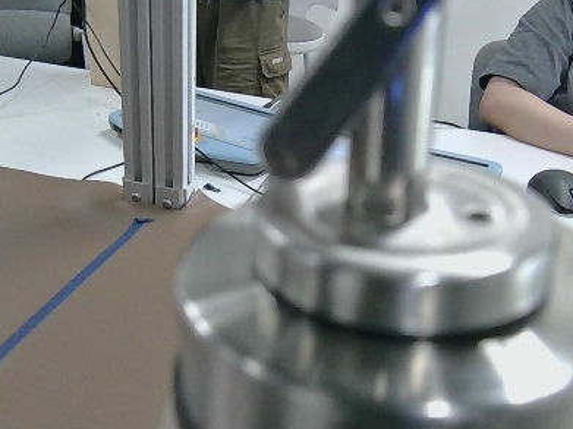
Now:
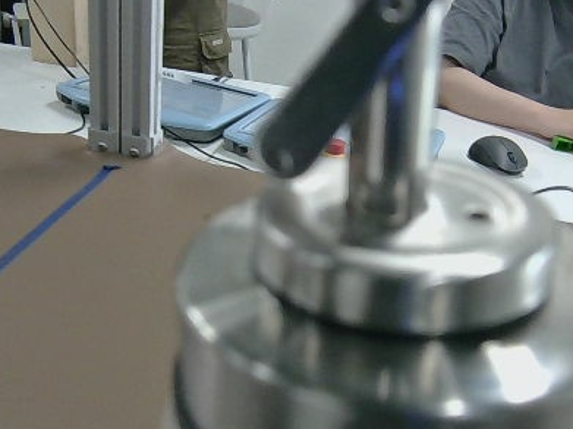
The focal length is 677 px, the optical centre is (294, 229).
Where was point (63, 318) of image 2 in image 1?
[74, 401]
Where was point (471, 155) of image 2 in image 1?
[530, 191]
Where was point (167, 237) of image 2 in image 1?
hidden
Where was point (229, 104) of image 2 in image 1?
hidden
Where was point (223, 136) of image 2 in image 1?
hidden
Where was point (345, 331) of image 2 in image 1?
moved
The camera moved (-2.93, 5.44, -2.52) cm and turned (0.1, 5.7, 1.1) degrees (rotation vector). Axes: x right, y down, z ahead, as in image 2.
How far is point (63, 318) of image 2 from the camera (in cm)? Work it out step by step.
Same point in image 1: (74, 401)
Lens distortion: small
With the camera's turn undone = (74, 401) rotated by (-0.1, -5.7, -1.1) degrees = (0, 414)
Shift in y = 414 − 318 = 96 px
Pixels from centre = 414 − 229 = 185 px
Depth = (focal length × move down − pixels from centre × move ahead) / shift = (677 × 5.44 − 185 × (-2.52)) / 96 = (3682.88 − (-466.2)) / 96 = 4149.08 / 96 = 43.2 cm
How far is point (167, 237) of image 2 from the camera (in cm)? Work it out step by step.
Same point in image 1: hidden, so can't triangulate
Depth ≈ 54.1 cm
